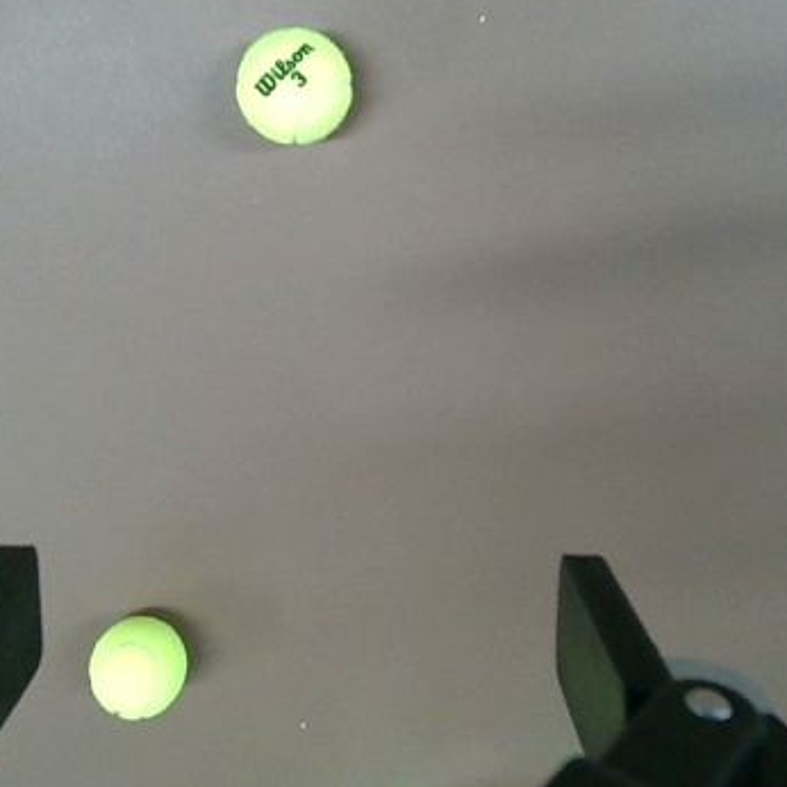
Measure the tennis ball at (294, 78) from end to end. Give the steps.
Real size ≈ 6.5 cm
Opposite edges: (294, 28), (294, 142)
Size in pixels = 142 - 28 = 114 px
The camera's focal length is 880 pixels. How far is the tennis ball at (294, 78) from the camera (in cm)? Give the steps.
Depth = focal length × real size / size in pixels = 880 × 6.5 / 114 = 50.2 cm
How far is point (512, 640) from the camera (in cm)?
64.8
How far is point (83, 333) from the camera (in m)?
0.602
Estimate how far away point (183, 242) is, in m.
0.586
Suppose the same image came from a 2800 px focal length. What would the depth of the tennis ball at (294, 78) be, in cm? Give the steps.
Depth = focal length × real size / size in pixels = 2800 × 6.5 / 114 = 159.6 cm
